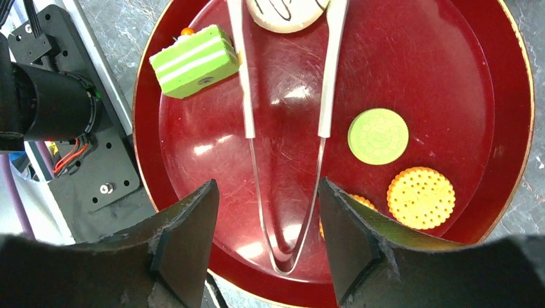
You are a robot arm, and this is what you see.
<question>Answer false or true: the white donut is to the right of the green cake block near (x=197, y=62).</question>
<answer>true</answer>
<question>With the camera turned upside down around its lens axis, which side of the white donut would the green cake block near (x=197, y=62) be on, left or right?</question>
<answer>right</answer>
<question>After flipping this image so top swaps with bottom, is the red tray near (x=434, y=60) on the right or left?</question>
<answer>right</answer>
